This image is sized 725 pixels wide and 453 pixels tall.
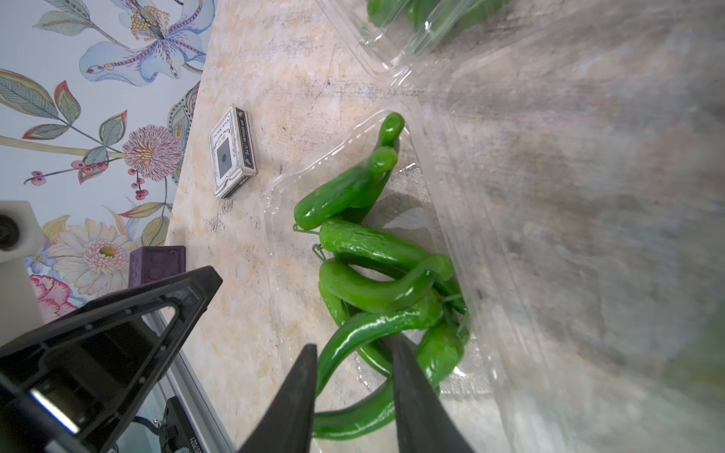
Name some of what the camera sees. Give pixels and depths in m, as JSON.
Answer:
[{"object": "long curved pepper", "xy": [364, 327], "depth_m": 0.132}]

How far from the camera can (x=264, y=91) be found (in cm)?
30.0

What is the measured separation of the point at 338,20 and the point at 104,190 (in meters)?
0.466

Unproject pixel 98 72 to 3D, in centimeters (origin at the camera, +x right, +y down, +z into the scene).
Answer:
(-38.1, -20.0, 37.7)

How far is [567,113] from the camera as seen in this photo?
13.2 centimetres

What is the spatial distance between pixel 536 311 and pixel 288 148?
0.782 ft

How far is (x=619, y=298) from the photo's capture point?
0.378ft

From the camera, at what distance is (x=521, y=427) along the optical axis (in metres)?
0.132

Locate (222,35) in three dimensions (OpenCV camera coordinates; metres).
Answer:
(-0.196, -0.254, 0.380)

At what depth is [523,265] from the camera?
13.8cm

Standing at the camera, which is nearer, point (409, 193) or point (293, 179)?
point (409, 193)

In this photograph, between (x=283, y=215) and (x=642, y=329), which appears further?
(x=283, y=215)

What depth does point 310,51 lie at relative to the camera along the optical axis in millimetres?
256

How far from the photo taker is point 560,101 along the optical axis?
0.441 feet

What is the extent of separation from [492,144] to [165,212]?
1.873 ft

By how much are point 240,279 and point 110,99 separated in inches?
14.15

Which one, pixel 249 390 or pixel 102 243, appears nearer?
pixel 249 390

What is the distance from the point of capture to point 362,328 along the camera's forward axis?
0.436 ft
